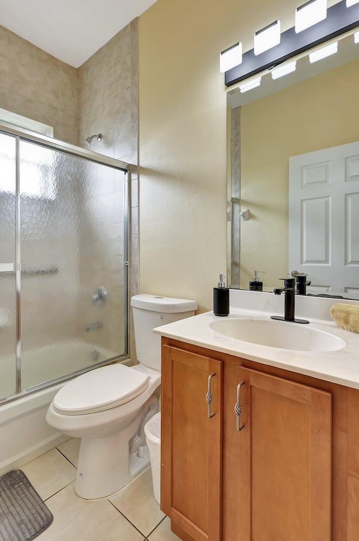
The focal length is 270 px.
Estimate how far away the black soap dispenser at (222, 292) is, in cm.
119.1
